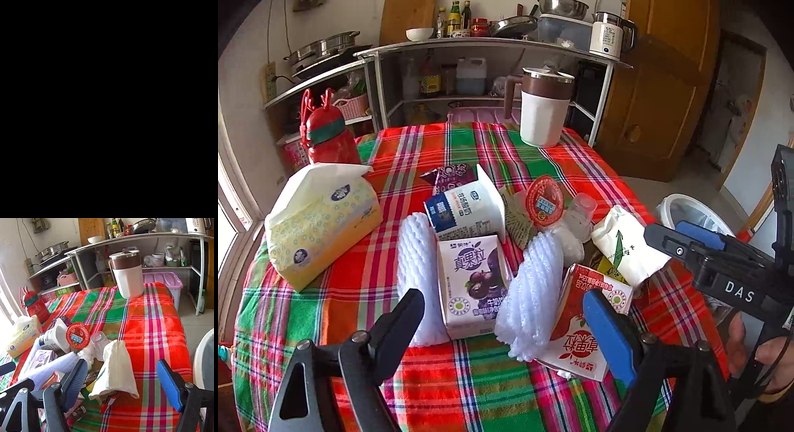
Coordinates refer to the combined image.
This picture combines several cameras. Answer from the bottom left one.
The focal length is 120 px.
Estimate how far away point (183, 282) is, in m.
1.129
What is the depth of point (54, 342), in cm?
21.1
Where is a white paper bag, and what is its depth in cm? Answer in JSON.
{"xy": [116, 367], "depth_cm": 12.8}
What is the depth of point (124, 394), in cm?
15.3
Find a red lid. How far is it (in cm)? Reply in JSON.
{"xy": [77, 335], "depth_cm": 20.1}
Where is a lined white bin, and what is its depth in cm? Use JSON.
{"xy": [197, 355], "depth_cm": 16.1}
